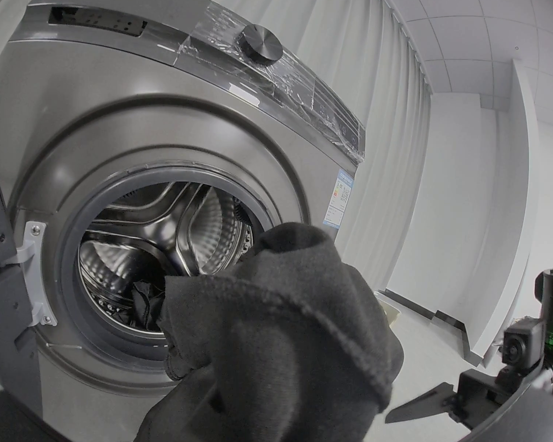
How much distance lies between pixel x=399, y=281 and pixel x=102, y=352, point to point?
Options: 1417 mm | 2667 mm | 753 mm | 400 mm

2667 mm

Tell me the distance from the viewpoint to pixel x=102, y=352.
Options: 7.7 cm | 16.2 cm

16.2 cm

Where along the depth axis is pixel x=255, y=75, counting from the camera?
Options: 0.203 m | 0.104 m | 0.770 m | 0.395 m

0.203 m

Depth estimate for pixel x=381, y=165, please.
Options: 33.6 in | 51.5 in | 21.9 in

51.5 in

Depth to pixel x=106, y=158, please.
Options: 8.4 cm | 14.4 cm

14.4 cm

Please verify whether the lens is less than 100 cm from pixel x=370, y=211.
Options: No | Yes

No

